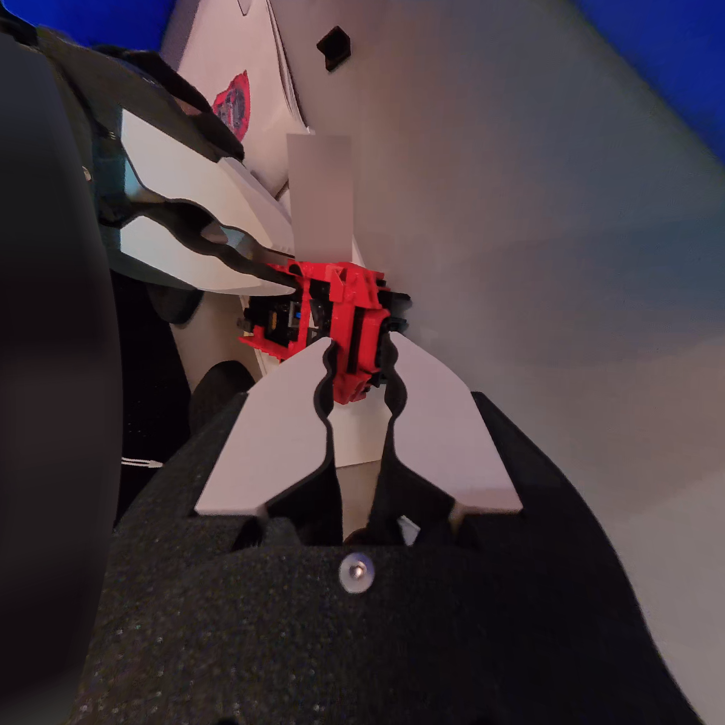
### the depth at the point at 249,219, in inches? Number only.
5.7

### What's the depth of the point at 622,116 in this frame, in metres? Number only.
0.097

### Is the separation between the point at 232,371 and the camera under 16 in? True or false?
true

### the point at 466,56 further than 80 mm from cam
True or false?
true

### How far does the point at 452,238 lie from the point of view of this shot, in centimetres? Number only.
13.7

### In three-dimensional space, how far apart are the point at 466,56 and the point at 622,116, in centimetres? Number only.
6.7

